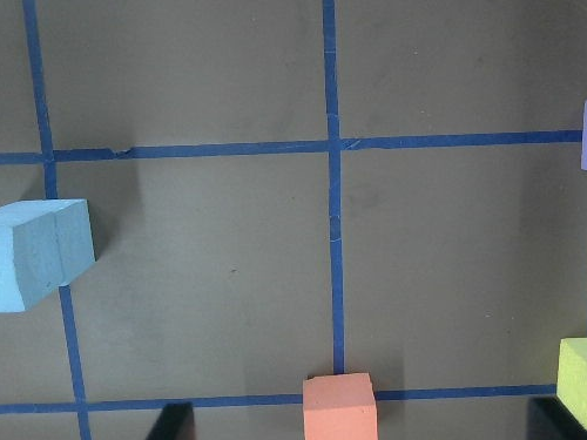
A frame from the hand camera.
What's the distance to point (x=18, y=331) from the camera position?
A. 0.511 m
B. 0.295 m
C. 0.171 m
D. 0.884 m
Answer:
A
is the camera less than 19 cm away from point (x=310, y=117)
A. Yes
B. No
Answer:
B
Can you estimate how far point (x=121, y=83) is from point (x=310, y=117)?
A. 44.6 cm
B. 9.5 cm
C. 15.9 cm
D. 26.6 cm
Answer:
C
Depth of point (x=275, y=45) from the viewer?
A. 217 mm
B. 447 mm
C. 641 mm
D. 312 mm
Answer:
B
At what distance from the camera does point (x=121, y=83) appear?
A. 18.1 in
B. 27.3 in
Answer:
A
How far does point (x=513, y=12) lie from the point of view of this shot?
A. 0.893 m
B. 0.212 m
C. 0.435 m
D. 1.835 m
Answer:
C
